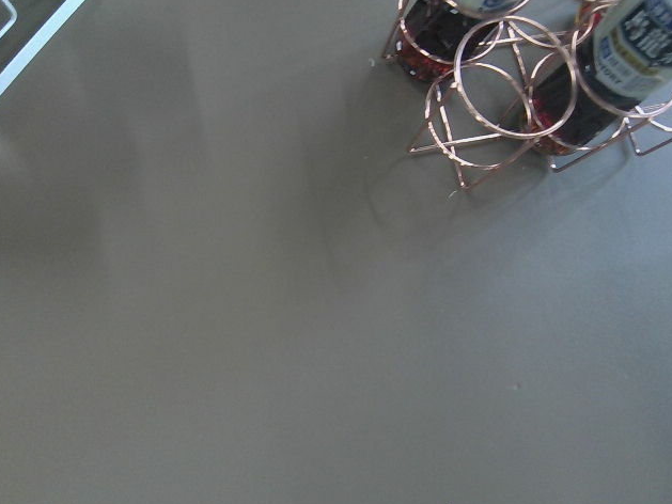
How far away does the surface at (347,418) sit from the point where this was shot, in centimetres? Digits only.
37.5
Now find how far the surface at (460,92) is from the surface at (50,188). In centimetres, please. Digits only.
32.0
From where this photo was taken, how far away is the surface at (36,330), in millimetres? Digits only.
369
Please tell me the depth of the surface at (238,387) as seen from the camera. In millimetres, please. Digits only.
373
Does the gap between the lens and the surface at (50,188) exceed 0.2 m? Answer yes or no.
Yes.
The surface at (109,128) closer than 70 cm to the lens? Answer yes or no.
Yes.
